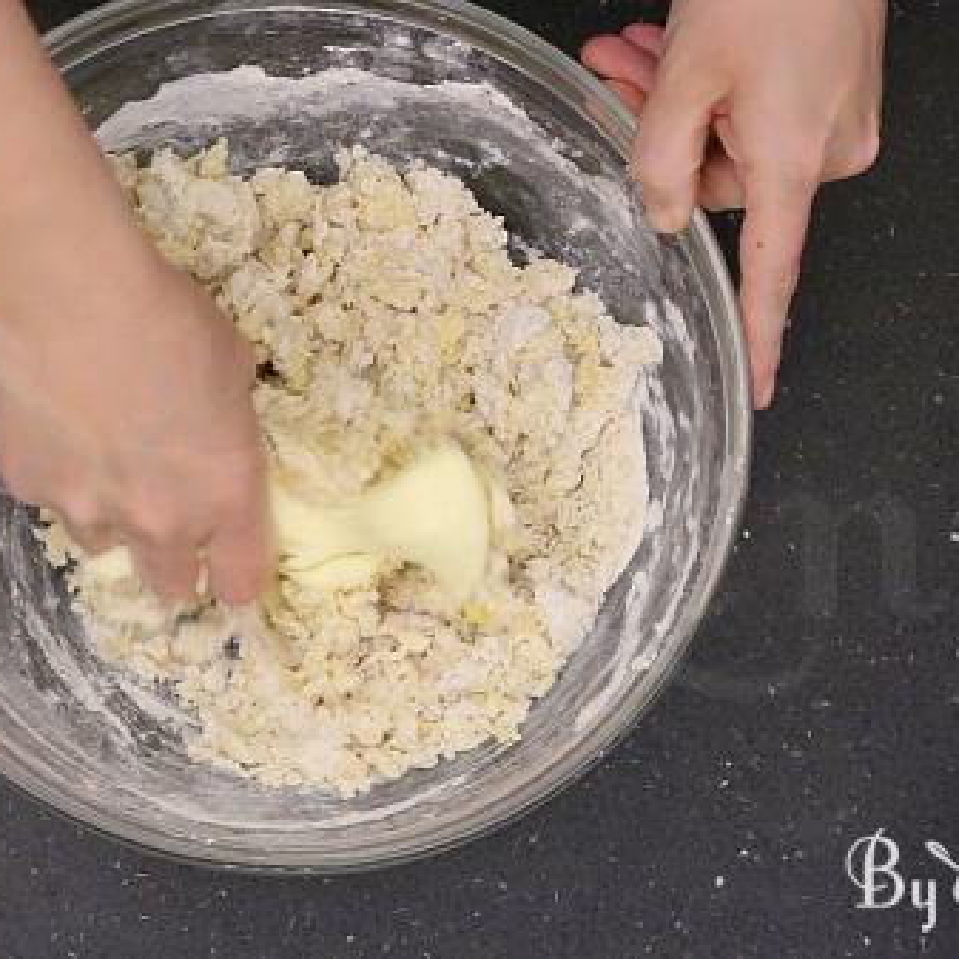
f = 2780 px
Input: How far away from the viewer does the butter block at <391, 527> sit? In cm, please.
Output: Close to 82.0 cm.
